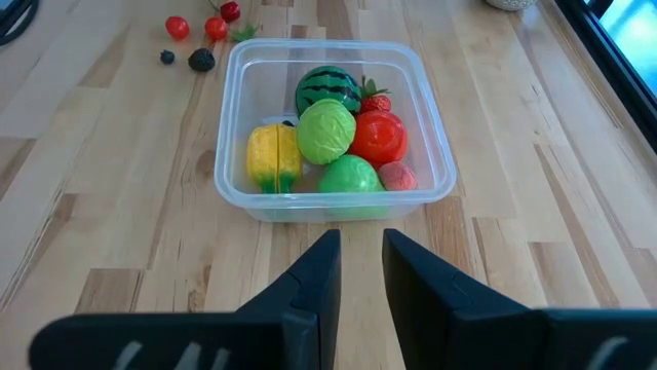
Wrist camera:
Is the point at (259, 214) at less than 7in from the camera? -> No.
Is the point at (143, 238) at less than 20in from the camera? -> Yes.
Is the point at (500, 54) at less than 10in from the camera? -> No.
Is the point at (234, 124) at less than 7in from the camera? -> No.
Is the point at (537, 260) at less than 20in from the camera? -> Yes.
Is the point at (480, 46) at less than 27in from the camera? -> Yes.
